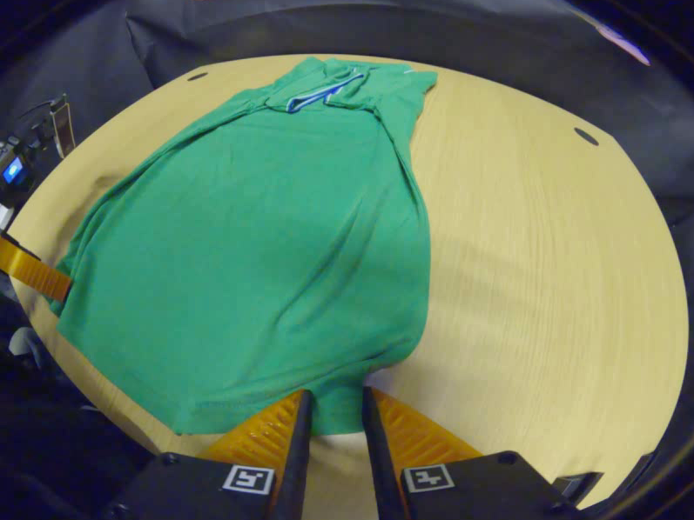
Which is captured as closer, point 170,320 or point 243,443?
point 243,443

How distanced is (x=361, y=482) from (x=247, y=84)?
1.894 ft

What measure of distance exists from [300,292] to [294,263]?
0.022m

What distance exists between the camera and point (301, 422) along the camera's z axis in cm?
10.1

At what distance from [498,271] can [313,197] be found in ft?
0.471

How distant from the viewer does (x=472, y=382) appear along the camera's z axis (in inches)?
5.27

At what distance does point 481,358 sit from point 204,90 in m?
0.610

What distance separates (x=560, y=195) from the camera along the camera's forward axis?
216 millimetres

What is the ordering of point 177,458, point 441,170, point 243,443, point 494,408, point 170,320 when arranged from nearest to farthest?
point 177,458 < point 243,443 < point 494,408 < point 170,320 < point 441,170

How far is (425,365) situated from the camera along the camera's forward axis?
0.140 meters

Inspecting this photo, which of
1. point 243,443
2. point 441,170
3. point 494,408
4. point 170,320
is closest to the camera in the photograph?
point 243,443

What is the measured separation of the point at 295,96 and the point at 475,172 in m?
0.225

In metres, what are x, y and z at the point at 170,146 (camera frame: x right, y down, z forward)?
(-0.192, -0.148, 0.240)

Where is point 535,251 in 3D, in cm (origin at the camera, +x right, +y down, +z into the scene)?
(14.4, -1.0, 18.0)

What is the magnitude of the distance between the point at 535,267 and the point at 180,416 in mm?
269

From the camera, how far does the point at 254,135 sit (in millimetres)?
252

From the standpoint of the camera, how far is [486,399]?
0.128 metres

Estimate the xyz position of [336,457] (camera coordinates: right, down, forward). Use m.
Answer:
(-0.004, 0.124, 0.118)

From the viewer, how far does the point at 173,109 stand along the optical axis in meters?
0.344

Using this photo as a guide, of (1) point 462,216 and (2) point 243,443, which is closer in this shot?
(2) point 243,443

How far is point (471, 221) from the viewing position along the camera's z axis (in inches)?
7.60

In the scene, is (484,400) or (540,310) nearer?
(484,400)

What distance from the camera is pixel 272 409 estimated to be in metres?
0.112
